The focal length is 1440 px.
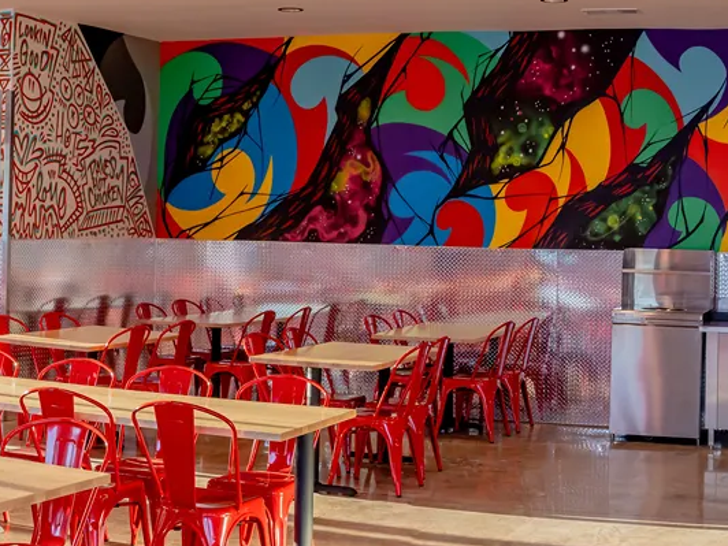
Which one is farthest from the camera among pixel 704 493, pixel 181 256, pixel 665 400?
pixel 181 256

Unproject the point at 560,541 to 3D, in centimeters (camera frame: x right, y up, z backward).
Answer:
(94, -130, -716)

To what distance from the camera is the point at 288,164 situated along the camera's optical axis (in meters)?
12.4

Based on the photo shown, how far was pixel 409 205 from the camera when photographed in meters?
12.1

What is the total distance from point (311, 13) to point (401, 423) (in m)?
3.96

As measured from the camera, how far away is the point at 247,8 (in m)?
10.8

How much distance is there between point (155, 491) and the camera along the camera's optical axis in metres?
5.92

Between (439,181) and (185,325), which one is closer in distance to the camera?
(185,325)

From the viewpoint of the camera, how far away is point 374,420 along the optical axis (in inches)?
314

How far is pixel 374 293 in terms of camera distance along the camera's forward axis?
39.3ft

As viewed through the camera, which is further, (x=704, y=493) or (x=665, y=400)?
(x=665, y=400)

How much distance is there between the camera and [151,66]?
1263 cm

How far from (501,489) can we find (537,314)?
126 inches

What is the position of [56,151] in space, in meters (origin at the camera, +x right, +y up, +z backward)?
(-2.43, 0.97, -11.33)

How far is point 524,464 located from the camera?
30.9 feet

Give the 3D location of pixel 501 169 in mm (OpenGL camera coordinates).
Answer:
(1082, 828, -11877)

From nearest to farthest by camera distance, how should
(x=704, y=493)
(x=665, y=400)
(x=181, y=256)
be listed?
1. (x=704, y=493)
2. (x=665, y=400)
3. (x=181, y=256)

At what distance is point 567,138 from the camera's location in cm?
1173

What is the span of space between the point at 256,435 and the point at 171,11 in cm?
621

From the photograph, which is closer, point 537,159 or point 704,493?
point 704,493

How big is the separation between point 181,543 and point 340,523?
3.42 feet

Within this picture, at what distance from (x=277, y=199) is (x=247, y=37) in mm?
1399

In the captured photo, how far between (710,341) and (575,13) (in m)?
2.54
